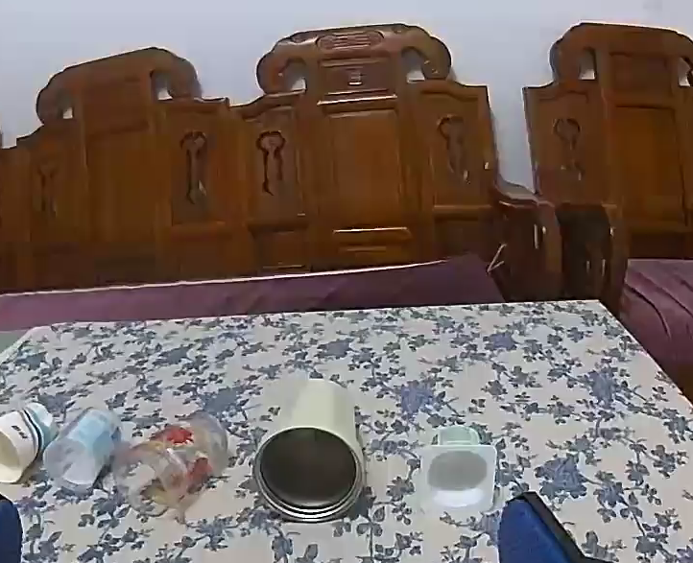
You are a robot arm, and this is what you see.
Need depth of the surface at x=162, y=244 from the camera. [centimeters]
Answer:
Looks like 162.7 cm.
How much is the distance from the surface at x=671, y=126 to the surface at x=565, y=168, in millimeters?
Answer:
Roughly 370 mm in a straight line.
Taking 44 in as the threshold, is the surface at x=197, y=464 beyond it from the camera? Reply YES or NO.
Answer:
NO
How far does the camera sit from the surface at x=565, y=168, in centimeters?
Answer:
It's roughly 153.3 cm from the lens.
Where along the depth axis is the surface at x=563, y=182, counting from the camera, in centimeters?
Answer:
I'd say 153.8 cm.
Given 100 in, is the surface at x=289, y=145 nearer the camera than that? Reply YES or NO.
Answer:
YES
